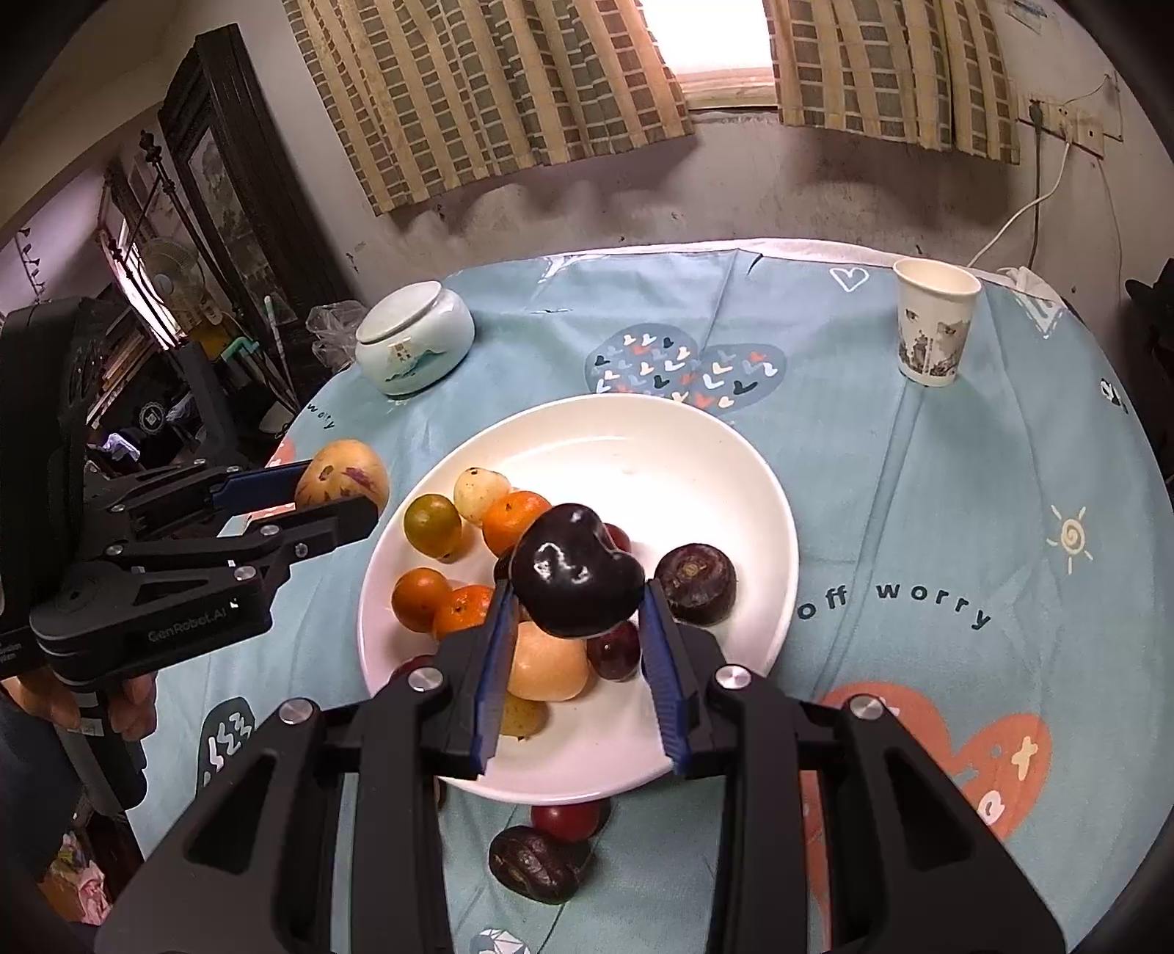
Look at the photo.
Give the 3D distance separating the dark brown mangosteen at pixel (695,584) and the wrinkled dark fruit at pixel (536,863). Report lengths in metres. Leave out the unit. Answer: 0.146
Which sits in front relative to the camera, the wrinkled dark fruit at pixel (536,863) or the yellow-green fruit at pixel (434,523)? Answer: wrinkled dark fruit
Can you tell whether the glossy dark purple fruit at pixel (574,580) is broader than 0.08 meters? Reply YES or NO. Answer: NO.
Need to know the nearer one: the glossy dark purple fruit at pixel (574,580) or the peach-coloured fruit at pixel (547,661). Answer: glossy dark purple fruit
